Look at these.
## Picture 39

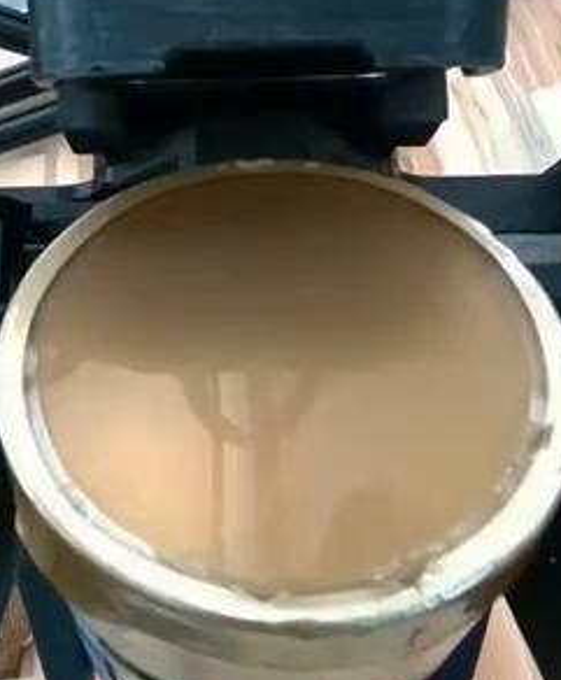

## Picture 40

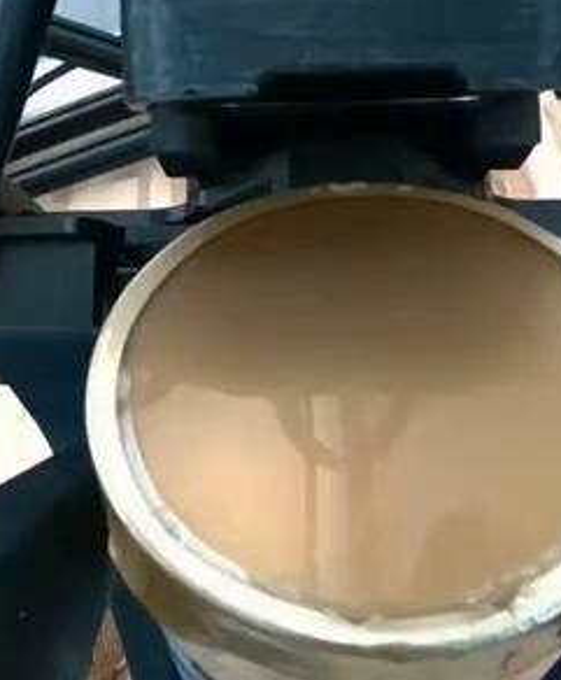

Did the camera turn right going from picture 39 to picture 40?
No

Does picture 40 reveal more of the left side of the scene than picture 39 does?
Yes

